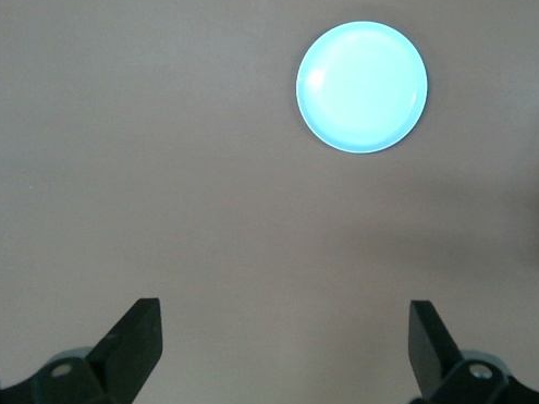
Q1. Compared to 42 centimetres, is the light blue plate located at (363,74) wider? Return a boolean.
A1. False

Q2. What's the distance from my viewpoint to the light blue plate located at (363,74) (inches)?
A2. ~24.1 inches

